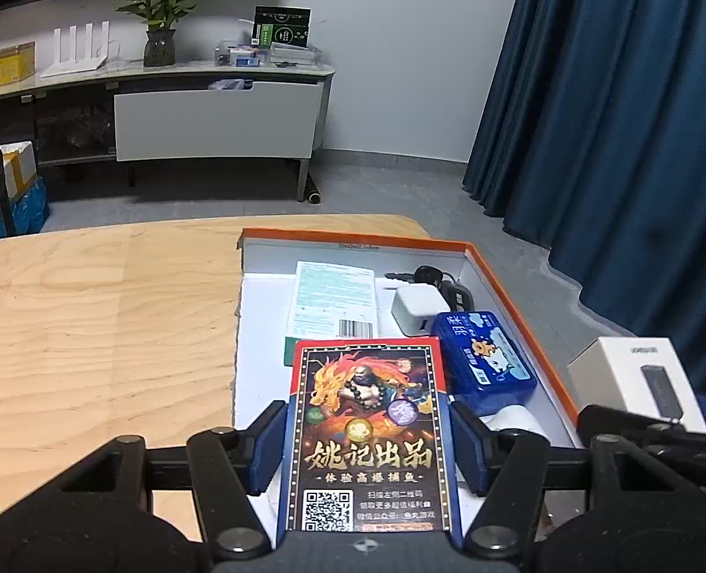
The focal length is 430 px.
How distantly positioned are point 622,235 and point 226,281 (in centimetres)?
111.3

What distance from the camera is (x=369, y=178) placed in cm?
172.8

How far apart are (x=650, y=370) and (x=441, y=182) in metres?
1.793

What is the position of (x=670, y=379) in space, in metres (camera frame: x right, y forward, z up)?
(0.144, 0.154, -0.040)

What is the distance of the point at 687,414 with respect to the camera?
0.470 ft

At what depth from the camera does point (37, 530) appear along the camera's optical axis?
0.164 feet

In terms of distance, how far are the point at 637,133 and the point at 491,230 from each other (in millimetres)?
672

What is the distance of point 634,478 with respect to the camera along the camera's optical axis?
7.2cm

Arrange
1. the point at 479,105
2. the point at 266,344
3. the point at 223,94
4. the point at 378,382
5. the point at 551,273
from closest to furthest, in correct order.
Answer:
the point at 378,382 < the point at 266,344 < the point at 223,94 < the point at 551,273 < the point at 479,105

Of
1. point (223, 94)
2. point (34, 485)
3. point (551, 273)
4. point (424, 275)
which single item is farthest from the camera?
point (551, 273)

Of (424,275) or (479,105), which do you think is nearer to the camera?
(424,275)

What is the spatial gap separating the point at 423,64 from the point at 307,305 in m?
1.576

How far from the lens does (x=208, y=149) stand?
1.190 metres

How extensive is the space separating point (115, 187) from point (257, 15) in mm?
783

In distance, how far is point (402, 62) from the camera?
1560mm

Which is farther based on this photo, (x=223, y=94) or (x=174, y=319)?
(x=223, y=94)

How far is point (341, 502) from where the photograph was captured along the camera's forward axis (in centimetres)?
11.8

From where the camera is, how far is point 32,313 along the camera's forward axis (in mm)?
321

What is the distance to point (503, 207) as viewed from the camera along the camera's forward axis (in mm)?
1621

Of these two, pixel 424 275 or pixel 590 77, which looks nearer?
pixel 424 275

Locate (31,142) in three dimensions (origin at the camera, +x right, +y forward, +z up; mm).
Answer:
(-993, 1002, 461)

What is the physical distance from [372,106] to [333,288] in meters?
1.503

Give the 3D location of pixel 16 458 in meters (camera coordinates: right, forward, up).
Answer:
(-0.232, 0.209, -0.112)
